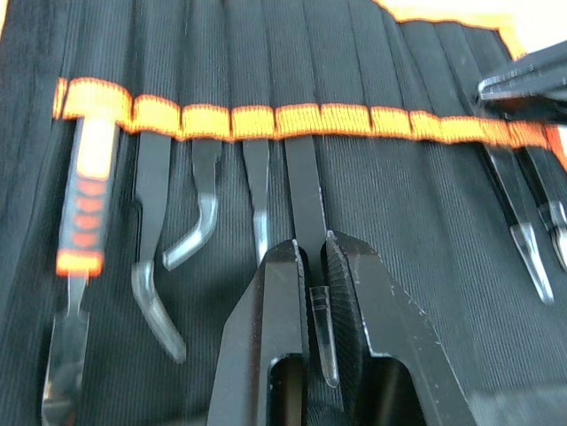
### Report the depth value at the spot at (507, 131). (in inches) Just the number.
5.3

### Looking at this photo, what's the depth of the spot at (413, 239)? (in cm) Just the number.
11.6

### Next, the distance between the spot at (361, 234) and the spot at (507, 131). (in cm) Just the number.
7.7

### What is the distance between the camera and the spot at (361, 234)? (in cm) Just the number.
11.1

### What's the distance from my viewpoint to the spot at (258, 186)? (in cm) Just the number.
10.6

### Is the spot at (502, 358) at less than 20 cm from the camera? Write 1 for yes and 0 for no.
1

